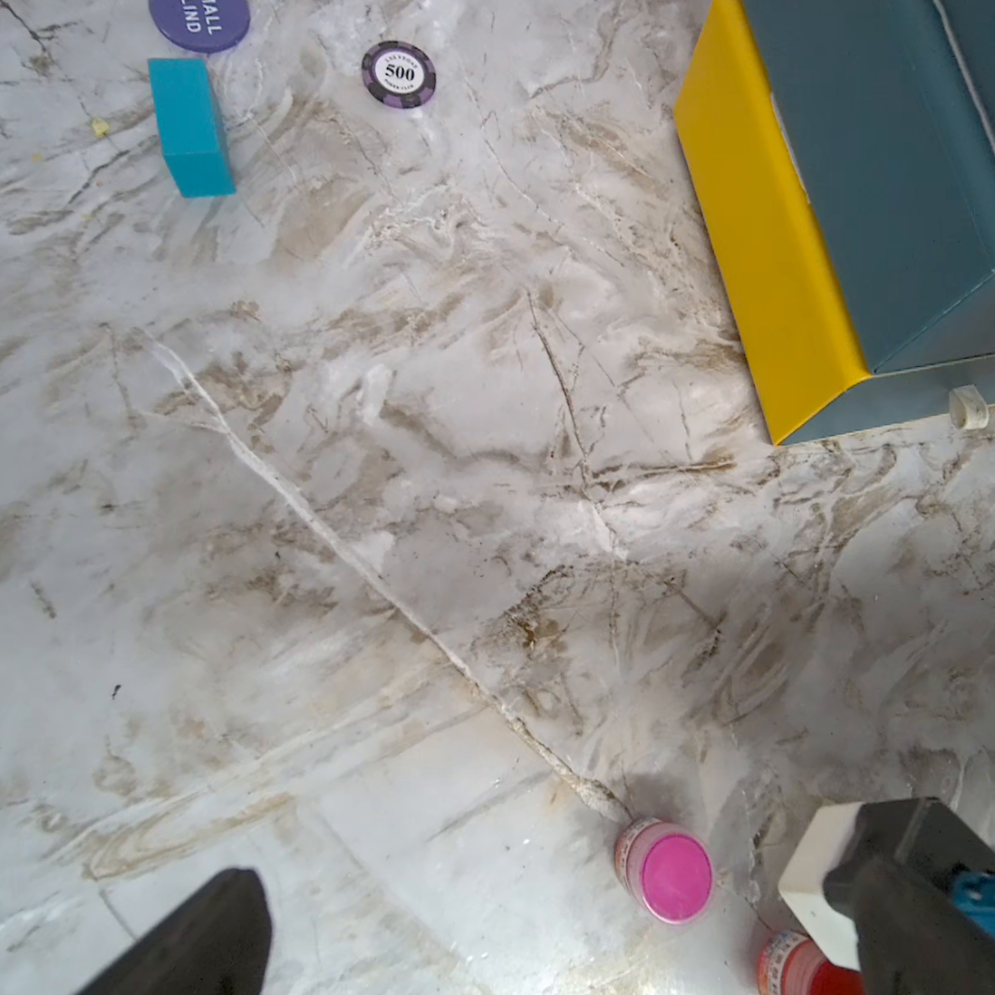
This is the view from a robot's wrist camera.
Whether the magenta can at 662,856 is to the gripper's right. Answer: yes
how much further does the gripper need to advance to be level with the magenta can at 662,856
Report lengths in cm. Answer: 10.0 cm
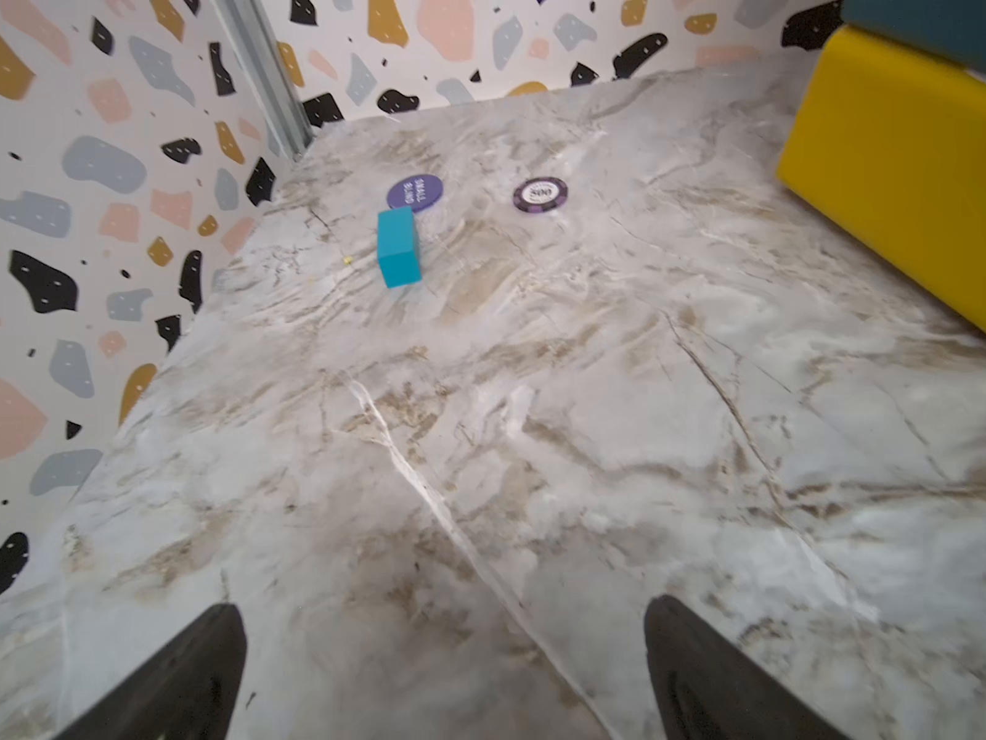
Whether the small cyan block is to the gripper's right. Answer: no
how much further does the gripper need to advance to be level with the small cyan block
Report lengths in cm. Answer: 24.3 cm
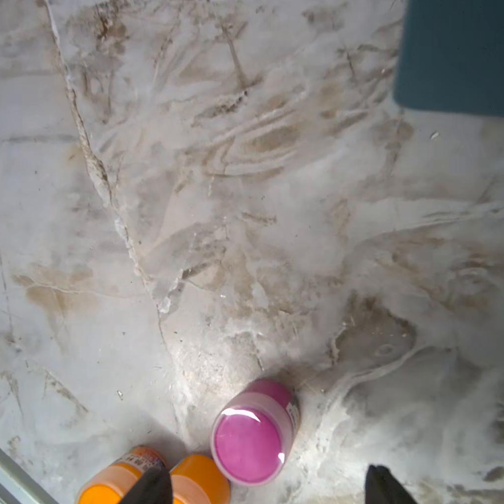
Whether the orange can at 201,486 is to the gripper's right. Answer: no
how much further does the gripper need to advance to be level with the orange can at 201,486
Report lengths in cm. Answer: 3.9 cm
